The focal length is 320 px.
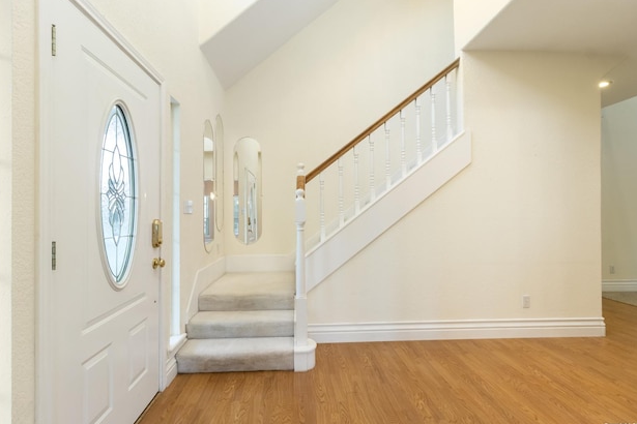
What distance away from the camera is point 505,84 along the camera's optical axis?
310cm

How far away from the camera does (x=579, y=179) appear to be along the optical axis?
3.10 metres

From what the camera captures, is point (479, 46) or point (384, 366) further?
point (479, 46)

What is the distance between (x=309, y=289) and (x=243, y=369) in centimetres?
88

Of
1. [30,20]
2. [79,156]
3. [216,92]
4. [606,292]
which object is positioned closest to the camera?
[30,20]

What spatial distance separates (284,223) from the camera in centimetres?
405

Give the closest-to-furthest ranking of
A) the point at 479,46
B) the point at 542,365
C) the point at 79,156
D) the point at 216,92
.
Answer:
the point at 79,156
the point at 542,365
the point at 479,46
the point at 216,92

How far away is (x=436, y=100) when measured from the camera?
13.5 feet

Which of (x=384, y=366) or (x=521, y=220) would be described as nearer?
(x=384, y=366)

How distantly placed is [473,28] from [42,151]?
326cm

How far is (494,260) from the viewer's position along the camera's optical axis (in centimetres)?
306

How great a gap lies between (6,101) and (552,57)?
4050mm

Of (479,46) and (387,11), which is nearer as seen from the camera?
(479,46)

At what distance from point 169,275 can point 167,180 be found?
0.68 meters

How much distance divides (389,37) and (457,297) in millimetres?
3339

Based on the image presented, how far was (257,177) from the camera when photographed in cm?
402

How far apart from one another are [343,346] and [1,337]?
93.5 inches

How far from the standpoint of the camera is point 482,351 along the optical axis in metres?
2.76

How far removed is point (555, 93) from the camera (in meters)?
3.12

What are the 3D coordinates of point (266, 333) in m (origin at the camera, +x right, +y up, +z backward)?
(-0.44, -1.02, -2.65)

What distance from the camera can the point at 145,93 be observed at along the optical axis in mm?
1942

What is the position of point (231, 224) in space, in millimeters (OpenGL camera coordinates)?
(-1098, -164, -3987)

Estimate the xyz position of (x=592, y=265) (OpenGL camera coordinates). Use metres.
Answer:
(2.65, -0.52, -3.08)
